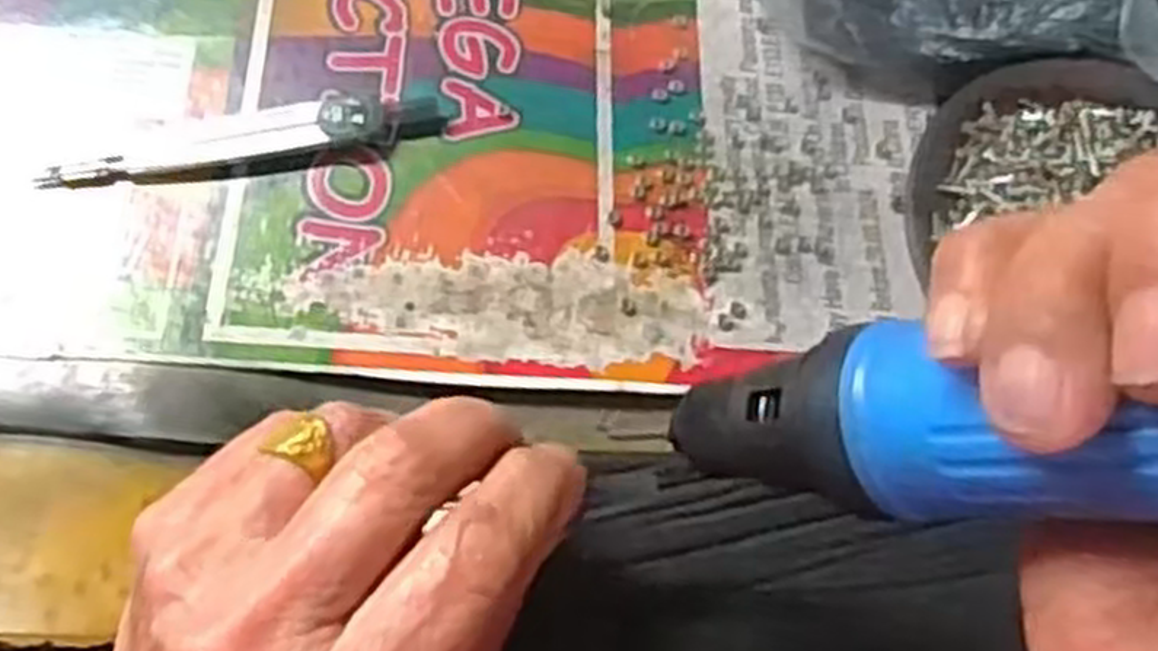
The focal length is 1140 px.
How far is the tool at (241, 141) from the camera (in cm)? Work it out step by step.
Edges: (30, 183), (447, 110)
Actual span parallel to the image plane ≈ 12.0 cm
Apparent span = √((447 − 30)² + (183 − 110)²) = 423 px
Distance = focal length × actual span / apparent span = 1140 × 12.0 / 423 = 32.3 cm
